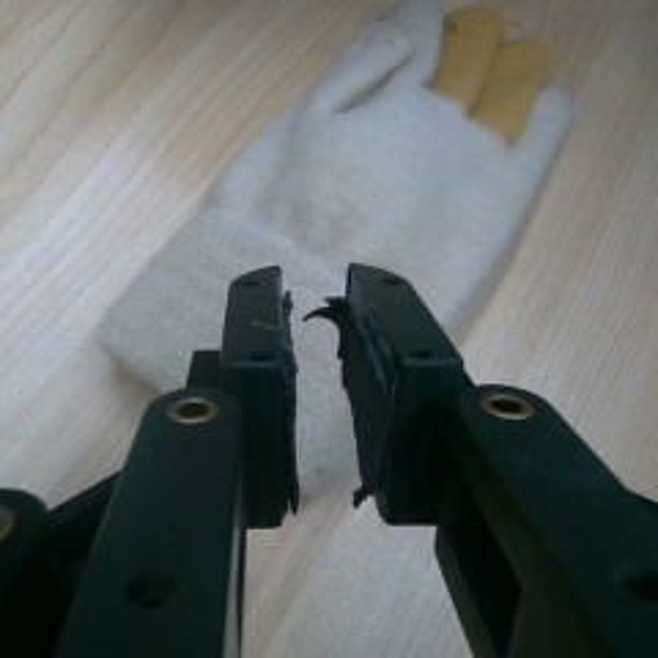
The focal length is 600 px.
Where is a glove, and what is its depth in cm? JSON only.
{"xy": [376, 182], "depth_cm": 17.3}
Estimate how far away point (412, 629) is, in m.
0.145
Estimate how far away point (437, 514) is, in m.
0.084
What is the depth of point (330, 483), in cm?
15.7
